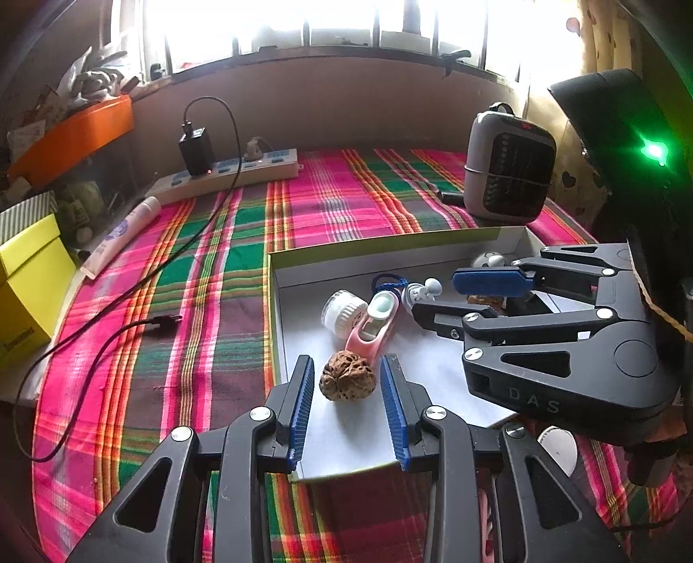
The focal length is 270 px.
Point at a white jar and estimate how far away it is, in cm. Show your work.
Location: (344, 306)
Opposite edges: (329, 331), (354, 295)
Size in the image = √((354 − 329)² + (331 − 295)²) = 44 px
True size ≈ 2.7 cm
Distance from the camera = focal length × true size ÷ size in the image = 270 × 2.7 ÷ 44 = 16.6 cm
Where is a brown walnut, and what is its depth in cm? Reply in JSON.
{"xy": [346, 376], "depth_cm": 12.4}
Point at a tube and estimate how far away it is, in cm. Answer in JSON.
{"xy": [124, 233], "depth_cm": 24.8}
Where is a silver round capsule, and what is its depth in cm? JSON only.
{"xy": [414, 292], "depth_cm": 17.7}
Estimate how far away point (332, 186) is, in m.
0.34
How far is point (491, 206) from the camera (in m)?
0.26
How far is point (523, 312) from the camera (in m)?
0.17
